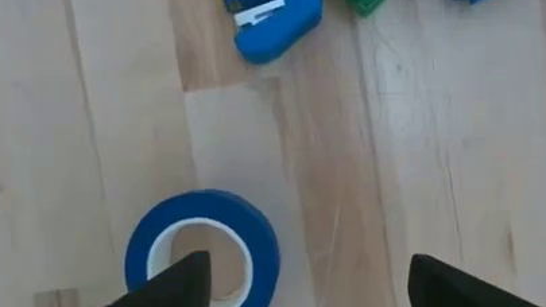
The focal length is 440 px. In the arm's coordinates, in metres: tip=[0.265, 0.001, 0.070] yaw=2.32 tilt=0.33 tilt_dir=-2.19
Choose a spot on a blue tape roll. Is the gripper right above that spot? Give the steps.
Blue tape roll: pixel (262, 256)
Where the gripper would land: (307, 230)
Gap right in the picture ~ -0.018 m
Gap up in the picture ~ -0.008 m
Picture right, in the arm's axes = (cos(yaw), sin(yaw)) = (cos(2.32), sin(2.32)) = (-0.681, 0.732)
Picture up, in the arm's axes = (-sin(yaw), cos(yaw)) = (-0.732, -0.681)
Move = gap right * picture right + gap up * picture up = -0.018 * (-0.681, 0.732) + (-0.008) * (-0.732, -0.681) = (0.018, -0.008) m
New position = tip + move = (0.265, 0.001) + (0.018, -0.008) = (0.283, -0.007) m
Distance to move = sqrt(0.018**2 + (-0.008)**2) = 0.01970 m
Lined up (within 0.02 m)? 0.01970 < 0.02, so yes
